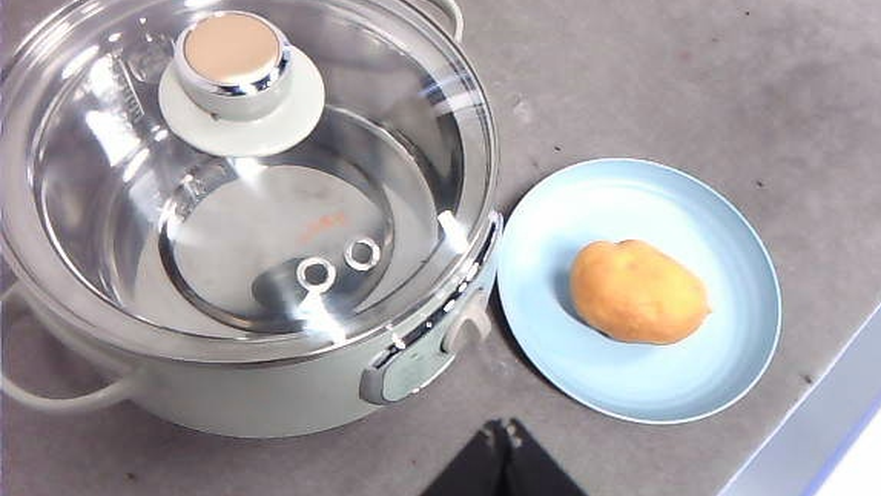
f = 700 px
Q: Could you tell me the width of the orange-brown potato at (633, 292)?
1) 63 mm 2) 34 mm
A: 1)
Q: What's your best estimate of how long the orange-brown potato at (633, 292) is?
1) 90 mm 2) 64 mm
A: 1)
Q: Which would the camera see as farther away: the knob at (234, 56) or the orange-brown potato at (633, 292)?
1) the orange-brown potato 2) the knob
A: 1)
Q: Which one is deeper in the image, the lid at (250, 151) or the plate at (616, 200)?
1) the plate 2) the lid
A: 1)
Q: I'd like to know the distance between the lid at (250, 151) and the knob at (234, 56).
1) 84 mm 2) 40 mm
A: 2)
